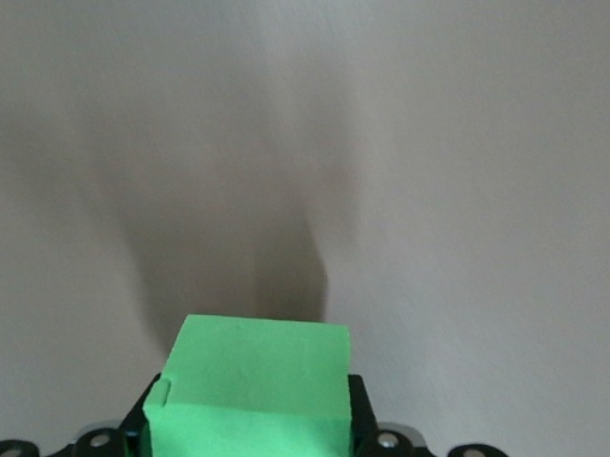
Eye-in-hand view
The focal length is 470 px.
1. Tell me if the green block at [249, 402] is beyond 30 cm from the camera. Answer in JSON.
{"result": false}
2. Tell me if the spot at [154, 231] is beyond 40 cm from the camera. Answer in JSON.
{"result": false}
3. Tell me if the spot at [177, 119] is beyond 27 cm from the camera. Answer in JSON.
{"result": false}
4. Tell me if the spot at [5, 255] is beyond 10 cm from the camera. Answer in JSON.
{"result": true}
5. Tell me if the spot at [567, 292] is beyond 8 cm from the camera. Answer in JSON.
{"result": true}
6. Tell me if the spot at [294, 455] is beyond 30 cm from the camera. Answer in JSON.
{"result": false}
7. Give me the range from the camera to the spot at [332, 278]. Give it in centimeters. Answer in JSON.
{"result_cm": 19.8}
